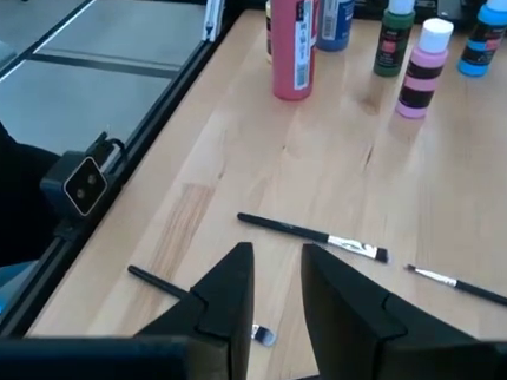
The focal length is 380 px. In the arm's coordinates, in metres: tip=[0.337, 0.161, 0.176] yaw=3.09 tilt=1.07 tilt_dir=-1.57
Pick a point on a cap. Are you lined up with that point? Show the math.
Cap: pixel (436, 27)
Spot straight below the gripper: below the image
Error right in the image ~ 0.161 m
Error up in the image ~ 0.296 m
Image right, in the arm's axes = (cos(yaw), sin(yaw)) = (cos(3.09), sin(3.09)) = (-0.999, 0.052)
Image up, in the arm's axes = (-sin(yaw), cos(yaw)) = (-0.052, -0.999)
Move = error right * image right + error up * image up = 0.161 * (-0.999, 0.052) + 0.296 * (-0.052, -0.999) = (-0.176, -0.287) m
New position = tip + move = (0.337, 0.161) + (-0.176, -0.287) = (0.161, -0.126) m
Length of the move = sqrt((-0.176)**2 + (-0.287)**2) = 0.337 m
Lined up (within 0.02 m)? 0.337 >= 0.02, so no
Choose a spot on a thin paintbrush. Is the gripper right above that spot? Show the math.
Thin paintbrush: pixel (349, 244)
Spot straight below the gripper: below the image
Error right in the image ~ 0.061 m
Error up in the image ~ 0.124 m
Image right, in the arm's axes = (cos(yaw), sin(yaw)) = (cos(3.09), sin(3.09)) = (-0.999, 0.052)
Image up, in the arm's axes = (-sin(yaw), cos(yaw)) = (-0.052, -0.999)
Move = error right * image right + error up * image up = 0.061 * (-0.999, 0.052) + 0.124 * (-0.052, -0.999) = (-0.067, -0.121) m
New position = tip + move = (0.337, 0.161) + (-0.067, -0.121) = (0.270, 0.040) m
Length of the move = sqrt((-0.067)**2 + (-0.121)**2) = 0.138 m
Lined up (within 0.02 m)? 0.138 >= 0.02, so no
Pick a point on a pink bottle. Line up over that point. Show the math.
Pink bottle: pixel (430, 51)
Spot straight below the gripper: below the image
Error right in the image ~ 0.157 m
Error up in the image ~ 0.287 m
Image right, in the arm's axes = (cos(yaw), sin(yaw)) = (cos(3.09), sin(3.09)) = (-0.999, 0.052)
Image up, in the arm's axes = (-sin(yaw), cos(yaw)) = (-0.052, -0.999)
Move = error right * image right + error up * image up = 0.157 * (-0.999, 0.052) + 0.287 * (-0.052, -0.999) = (-0.172, -0.279) m
New position = tip + move = (0.337, 0.161) + (-0.172, -0.279) = (0.165, -0.118) m
Length of the move = sqrt((-0.172)**2 + (-0.279)**2) = 0.328 m
Lined up to begin with (within 0.02 m)? 0.328 >= 0.02, so no
